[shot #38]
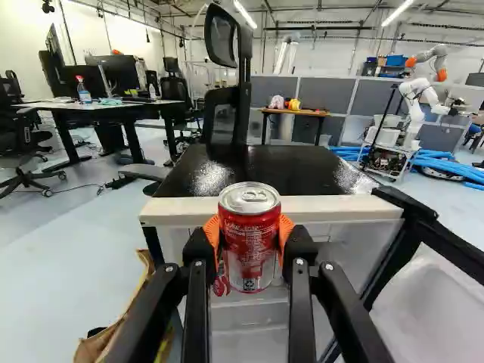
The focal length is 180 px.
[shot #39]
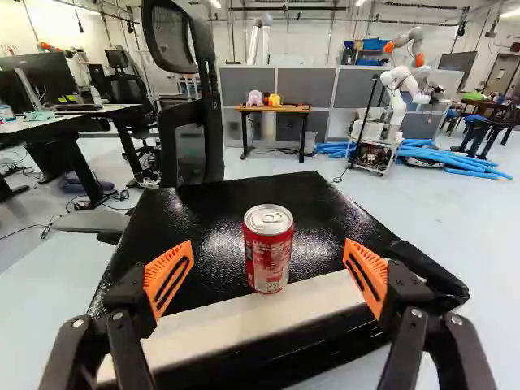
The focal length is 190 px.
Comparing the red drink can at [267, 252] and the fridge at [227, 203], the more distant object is the fridge.
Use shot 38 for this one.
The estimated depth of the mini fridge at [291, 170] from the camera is 17.4 in.
